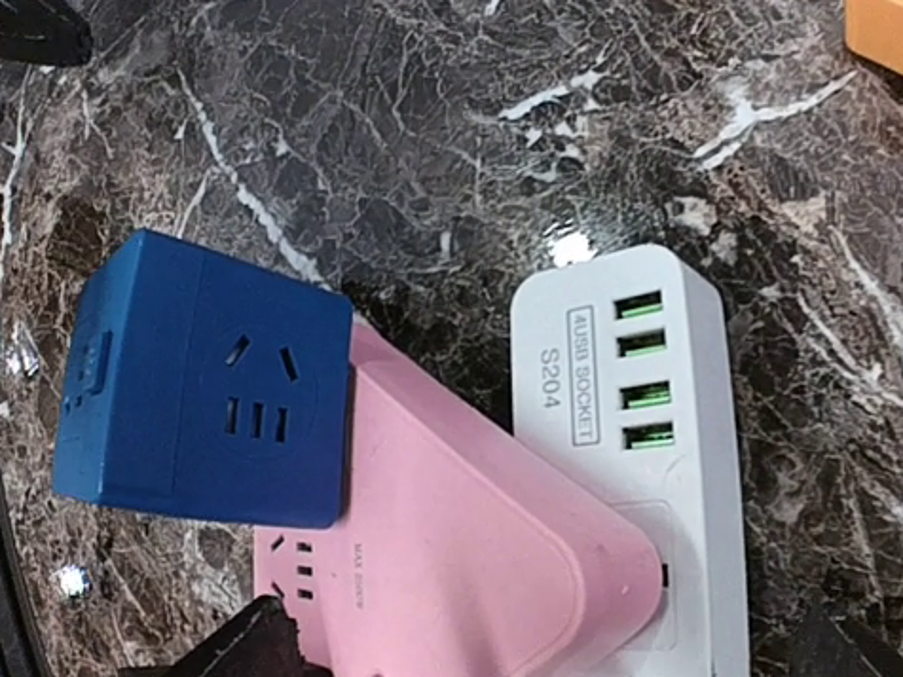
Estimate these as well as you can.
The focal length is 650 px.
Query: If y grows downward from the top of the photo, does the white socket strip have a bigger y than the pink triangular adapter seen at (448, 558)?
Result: no
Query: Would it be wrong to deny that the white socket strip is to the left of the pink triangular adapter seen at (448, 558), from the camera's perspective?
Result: no
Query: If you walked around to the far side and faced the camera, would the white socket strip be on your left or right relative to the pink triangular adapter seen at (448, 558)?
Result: left
